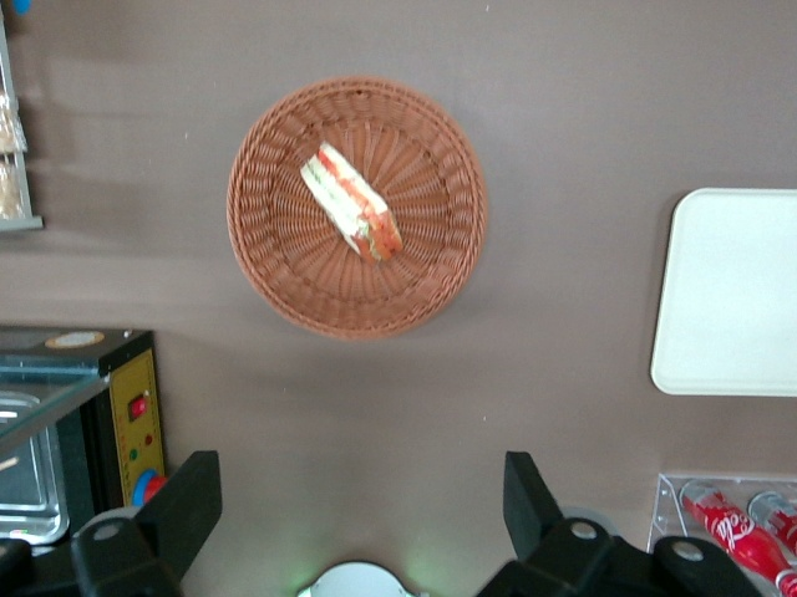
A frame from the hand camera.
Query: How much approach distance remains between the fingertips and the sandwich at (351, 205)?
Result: That'd be 0.341 m.
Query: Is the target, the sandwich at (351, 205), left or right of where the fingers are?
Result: Pretty sure it's left.
